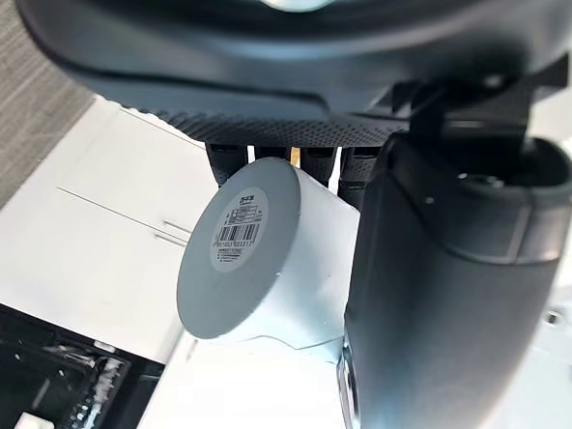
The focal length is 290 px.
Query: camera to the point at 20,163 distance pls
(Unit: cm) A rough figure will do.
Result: Close to 100 cm.
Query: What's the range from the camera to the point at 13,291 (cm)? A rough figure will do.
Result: I'd estimate 93 cm.
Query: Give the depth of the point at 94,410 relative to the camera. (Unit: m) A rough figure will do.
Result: About 0.87 m.
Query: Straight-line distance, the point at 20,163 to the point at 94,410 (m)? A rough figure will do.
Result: Roughly 0.83 m in a straight line.
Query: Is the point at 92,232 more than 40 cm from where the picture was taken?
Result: Yes
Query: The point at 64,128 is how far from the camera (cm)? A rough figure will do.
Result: 111 cm, roughly.
